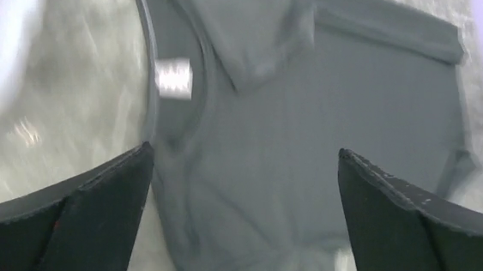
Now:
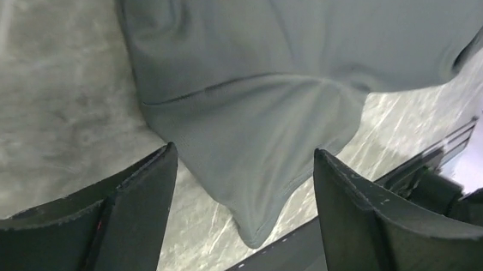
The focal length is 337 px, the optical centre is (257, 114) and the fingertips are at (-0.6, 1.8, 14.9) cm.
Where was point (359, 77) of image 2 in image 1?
[327, 242]
